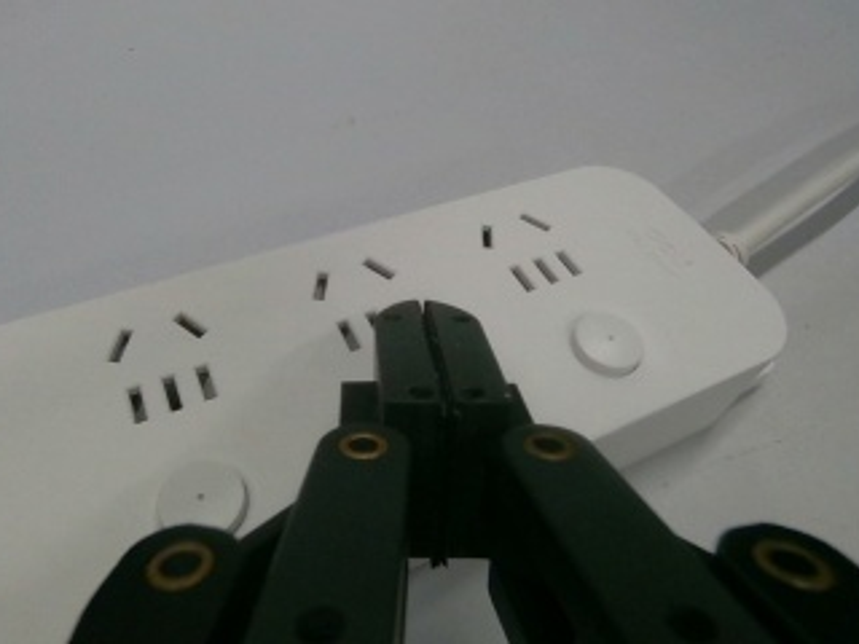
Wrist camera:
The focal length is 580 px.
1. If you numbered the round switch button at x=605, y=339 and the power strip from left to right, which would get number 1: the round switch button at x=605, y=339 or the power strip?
the power strip
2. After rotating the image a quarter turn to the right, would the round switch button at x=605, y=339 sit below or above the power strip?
below
